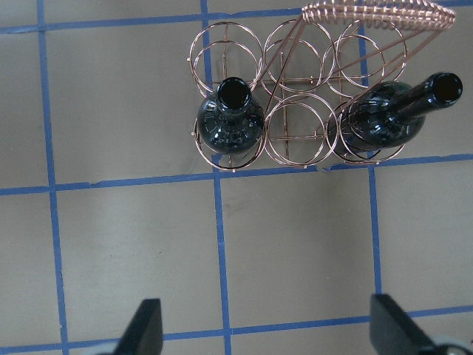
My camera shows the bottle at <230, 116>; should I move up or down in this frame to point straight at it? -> Up
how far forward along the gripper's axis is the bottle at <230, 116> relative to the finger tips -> ~12.2 cm
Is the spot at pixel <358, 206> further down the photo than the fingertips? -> No
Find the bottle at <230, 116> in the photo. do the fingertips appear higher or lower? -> Lower
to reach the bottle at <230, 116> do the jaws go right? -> No
